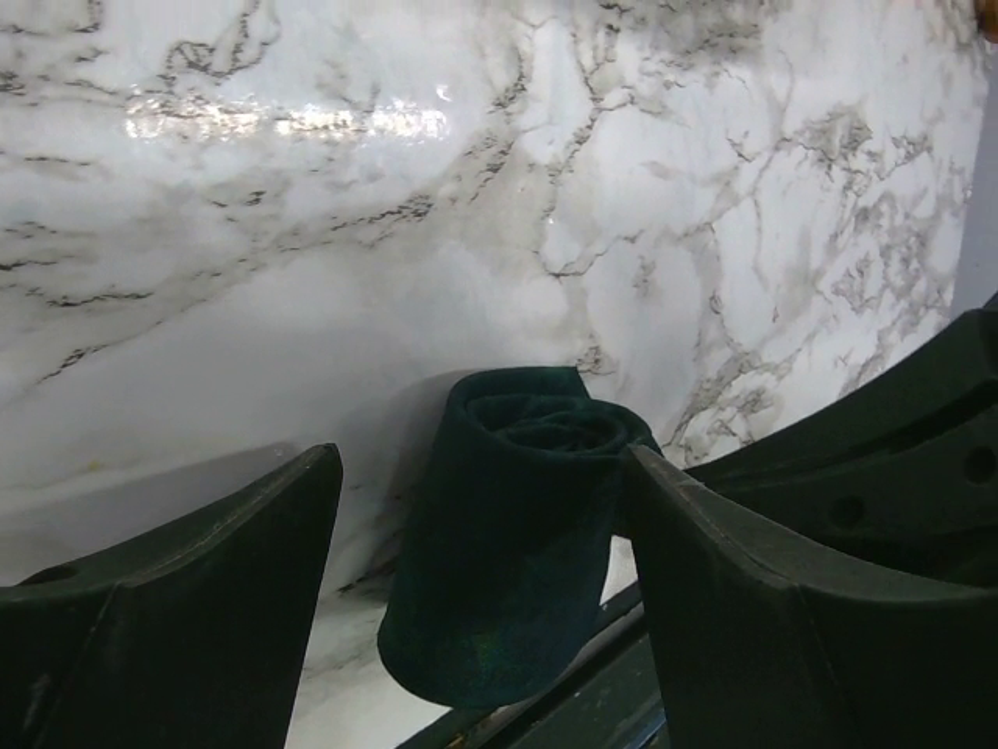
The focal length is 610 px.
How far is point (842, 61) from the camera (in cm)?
33.5
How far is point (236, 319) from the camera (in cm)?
14.0
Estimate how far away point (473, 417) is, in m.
0.173
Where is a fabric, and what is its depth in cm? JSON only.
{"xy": [493, 604], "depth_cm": 16.4}
